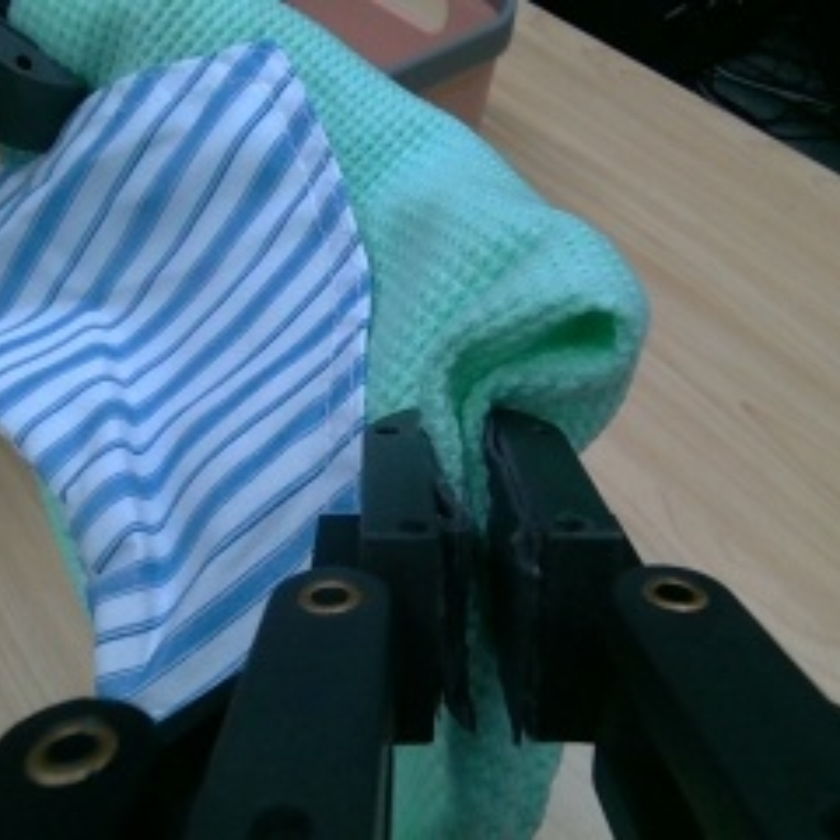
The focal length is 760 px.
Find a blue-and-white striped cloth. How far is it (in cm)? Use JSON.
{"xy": [134, 306], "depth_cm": 15.4}
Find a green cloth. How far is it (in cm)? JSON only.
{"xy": [512, 306], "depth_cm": 9.4}
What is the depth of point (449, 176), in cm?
11.9
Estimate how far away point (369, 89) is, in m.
0.140
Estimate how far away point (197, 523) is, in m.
0.127
